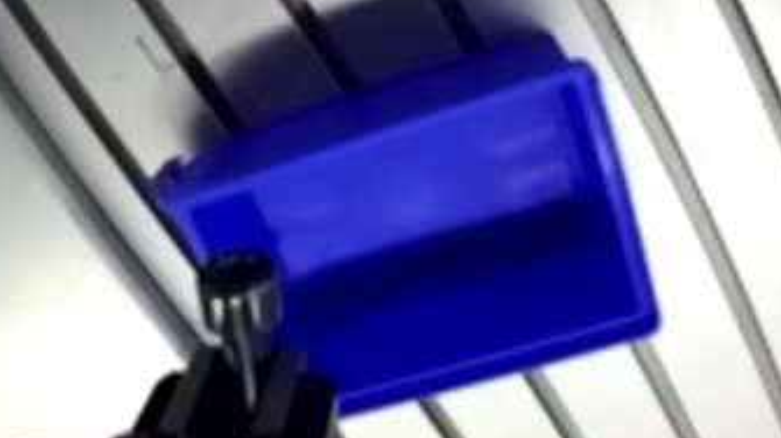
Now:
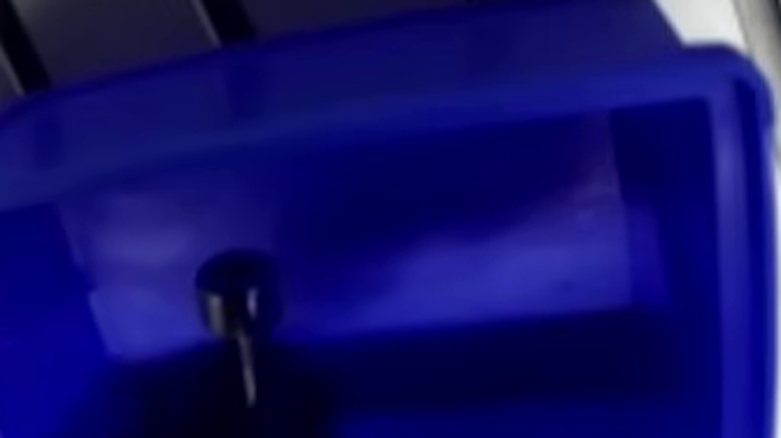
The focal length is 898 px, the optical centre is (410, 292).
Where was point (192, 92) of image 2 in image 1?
[359, 114]
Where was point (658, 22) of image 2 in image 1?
[555, 50]
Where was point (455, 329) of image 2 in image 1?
[486, 222]
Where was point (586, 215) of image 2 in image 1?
[542, 148]
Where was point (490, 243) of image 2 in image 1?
[496, 172]
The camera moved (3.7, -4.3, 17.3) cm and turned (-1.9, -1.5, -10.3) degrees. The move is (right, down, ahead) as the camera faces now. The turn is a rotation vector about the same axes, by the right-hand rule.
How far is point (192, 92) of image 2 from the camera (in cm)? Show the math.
Match in image 1: (359, 114)
Lens distortion: too large to triangulate
Depth by eye ≈ 13.7 cm
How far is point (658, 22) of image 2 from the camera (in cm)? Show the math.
Match in image 1: (555, 50)
Lens distortion: too large to triangulate
Depth by eye ≈ 13.2 cm
